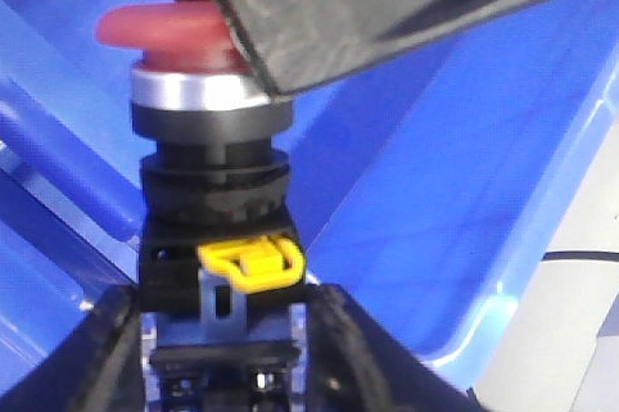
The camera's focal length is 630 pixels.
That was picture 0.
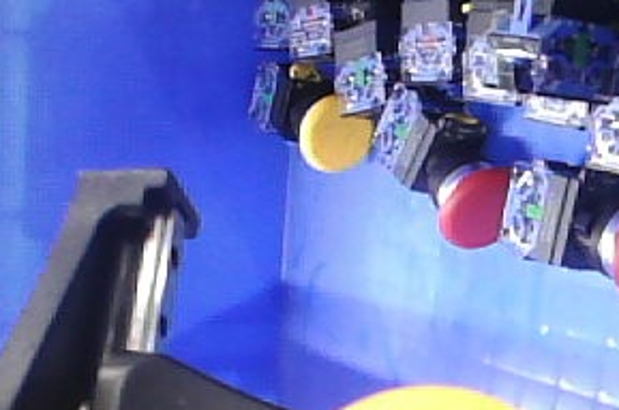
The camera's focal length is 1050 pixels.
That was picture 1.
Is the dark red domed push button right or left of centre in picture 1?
Right
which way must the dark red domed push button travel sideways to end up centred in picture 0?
Right
